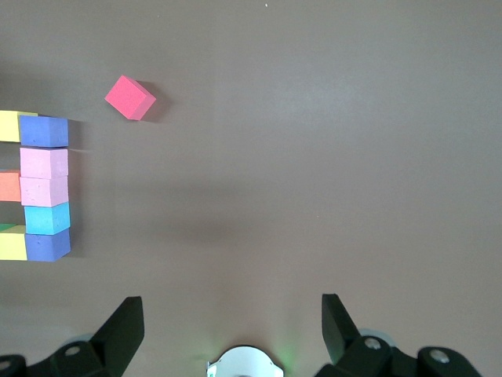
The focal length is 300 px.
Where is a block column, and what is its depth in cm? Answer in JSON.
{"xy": [45, 188], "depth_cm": 61.9}
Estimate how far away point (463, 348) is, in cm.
73.7
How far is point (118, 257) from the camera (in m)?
0.713
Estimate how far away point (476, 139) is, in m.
0.645
